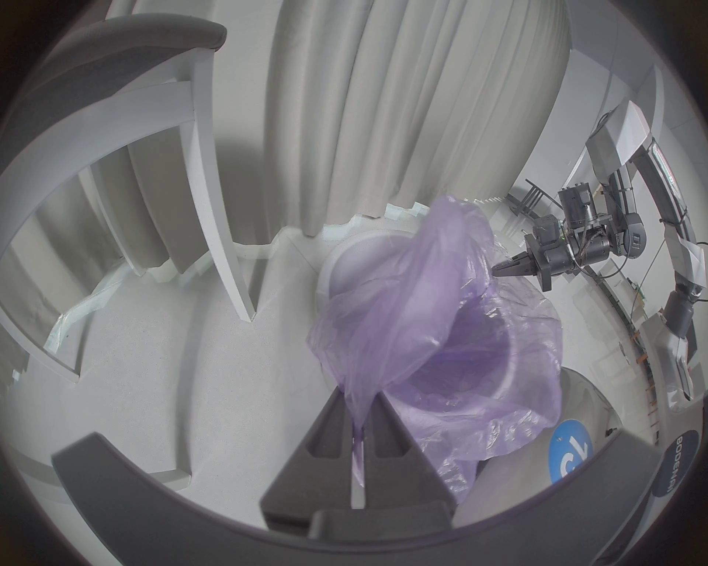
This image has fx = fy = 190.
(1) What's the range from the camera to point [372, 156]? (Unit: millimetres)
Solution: 512 millimetres, roughly.
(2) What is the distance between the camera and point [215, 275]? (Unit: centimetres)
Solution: That's 42.6 centimetres.
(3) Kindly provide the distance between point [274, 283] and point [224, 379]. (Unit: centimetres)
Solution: They're about 24.5 centimetres apart.
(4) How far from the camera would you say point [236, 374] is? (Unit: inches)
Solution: About 11.3 inches.
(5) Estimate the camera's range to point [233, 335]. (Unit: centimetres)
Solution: The camera is 33.3 centimetres from point [233, 335].
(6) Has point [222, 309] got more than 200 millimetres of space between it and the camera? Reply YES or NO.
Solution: YES
